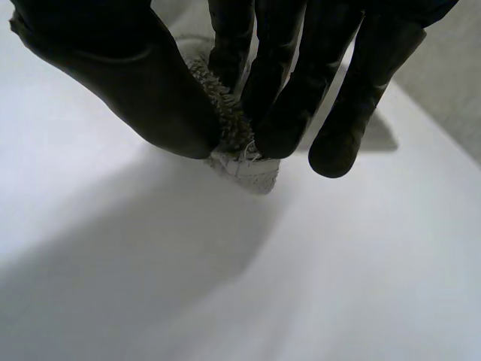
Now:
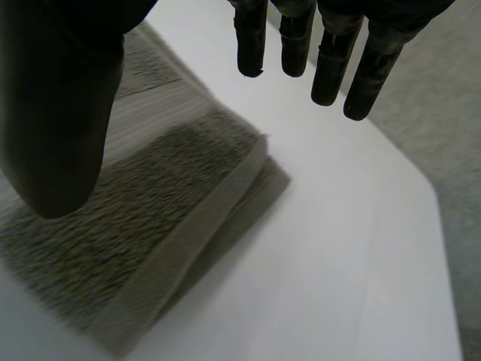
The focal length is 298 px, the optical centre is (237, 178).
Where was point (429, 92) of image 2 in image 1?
out of view
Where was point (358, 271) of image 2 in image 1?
out of view
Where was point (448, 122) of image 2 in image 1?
out of view
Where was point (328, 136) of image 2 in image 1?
[432, 183]
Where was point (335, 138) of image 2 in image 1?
[438, 185]
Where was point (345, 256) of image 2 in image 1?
[466, 334]
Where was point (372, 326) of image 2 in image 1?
out of view
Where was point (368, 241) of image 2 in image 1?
out of view
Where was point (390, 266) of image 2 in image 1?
out of view
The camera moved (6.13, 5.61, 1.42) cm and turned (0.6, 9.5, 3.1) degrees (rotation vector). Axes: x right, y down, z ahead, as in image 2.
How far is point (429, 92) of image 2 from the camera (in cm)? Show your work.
Match in image 1: out of view, so can't triangulate
Estimated depth ≈ 53.0 cm
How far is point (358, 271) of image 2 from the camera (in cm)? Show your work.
Match in image 1: out of view, so can't triangulate
Estimated depth ≈ 26.2 cm
